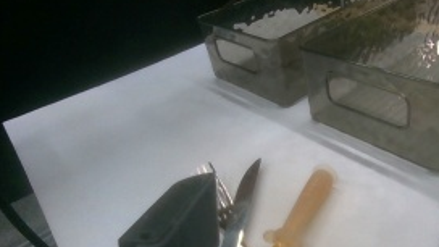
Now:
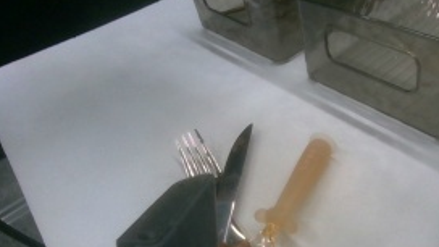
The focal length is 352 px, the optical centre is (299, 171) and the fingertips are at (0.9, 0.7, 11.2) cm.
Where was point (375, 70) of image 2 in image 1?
[372, 111]
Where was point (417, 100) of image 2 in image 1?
[409, 136]
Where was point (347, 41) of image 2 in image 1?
[347, 86]
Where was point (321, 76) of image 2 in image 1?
[323, 117]
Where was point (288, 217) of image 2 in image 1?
[293, 237]
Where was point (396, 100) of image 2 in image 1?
[391, 137]
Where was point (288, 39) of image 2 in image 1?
[293, 85]
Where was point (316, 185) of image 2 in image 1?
[320, 210]
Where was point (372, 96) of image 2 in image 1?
[369, 133]
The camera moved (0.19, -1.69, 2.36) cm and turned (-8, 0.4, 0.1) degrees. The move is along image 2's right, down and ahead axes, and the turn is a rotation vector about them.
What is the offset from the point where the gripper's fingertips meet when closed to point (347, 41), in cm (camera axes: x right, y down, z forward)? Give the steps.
Same point in image 1: (347, 86)
Lens distortion: small
Corrected for the turn = (347, 86) rotated by (8, -0.4, -0.1) degrees = (346, 32)
Disparity in y = 32 - 41 = -9 px, too small to triangulate
Depth by eye ≈ 26.2 cm
Right of the camera = (x - centre x) · depth / focal length = (347 - 299) · 26.2 / 352 = 3.6 cm
Down from the camera = (y - centre y) · depth / focal length = (41 - 171) · 26.2 / 352 = -9.7 cm
Offset = (right, down, depth) - fingertips = (3.6, -9.7, 26.2) - (0.9, 0.7, 11.2) = (2.7, -10.4, 15.0) cm
Between the fingers? no
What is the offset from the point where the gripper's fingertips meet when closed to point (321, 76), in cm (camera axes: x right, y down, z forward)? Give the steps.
Same point in image 1: (323, 117)
Lens distortion: small
Corrected for the turn = (323, 117) rotated by (8, -0.4, -0.1) degrees = (321, 65)
Disparity in y = 65 - 76 = -11 px
Pixels from centre = 65 - 171 = -106 px
Depth = (focal length · move down - pixels from centre · move ahead) / disparity = (352 · (-1.69) - (-106) · 2.36) / (-11) = (-594.88 - (-250.16)) / (-11) = -344.72 / (-11) = 31.3 cm
Right of the camera = (x - centre x) · depth / focal length = (321 - 299) · 31.3 / 352 = 2.0 cm
Down from the camera = (y - centre y) · depth / focal length = (76 - 171) · 31.3 / 352 = -8.4 cm
Offset = (right, down, depth) - fingertips = (2.0, -8.4, 31.3) - (0.9, 0.7, 11.2) = (1.1, -9.1, 20.1) cm
Between the fingers? no
